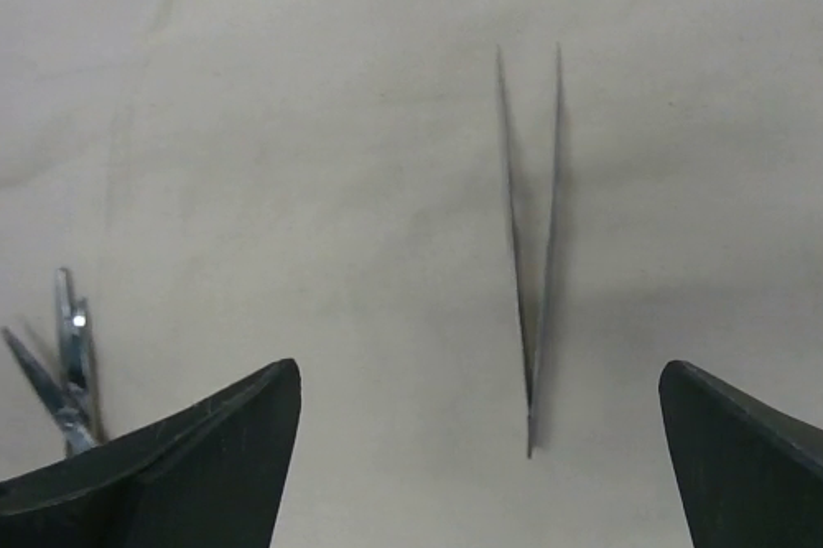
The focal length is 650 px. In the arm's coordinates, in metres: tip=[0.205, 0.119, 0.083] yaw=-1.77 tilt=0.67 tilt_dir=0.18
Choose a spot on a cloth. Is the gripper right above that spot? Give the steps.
Cloth: at (269, 186)
Spot straight below the gripper: (538, 304)
Offset right in the picture: about -0.094 m
Offset up in the picture: about 0.036 m
Picture right, in the arm's axes = (cos(yaw), sin(yaw)) = (cos(-1.77), sin(-1.77)) = (-0.198, -0.980)
Picture up, in the arm's axes = (-sin(yaw), cos(yaw)) = (0.980, -0.198)
Move = offset right * picture right + offset up * picture up = -0.094 * (-0.198, -0.980) + 0.036 * (0.980, -0.198) = (0.054, 0.085) m
Goal = tip + move = (0.205, 0.119) + (0.054, 0.085) = (0.259, 0.204) m
Length of the move = sqrt(0.054^2 + 0.085^2) = 0.101 m
Lined up (within 0.02 m)? 0.101 >= 0.02, so no
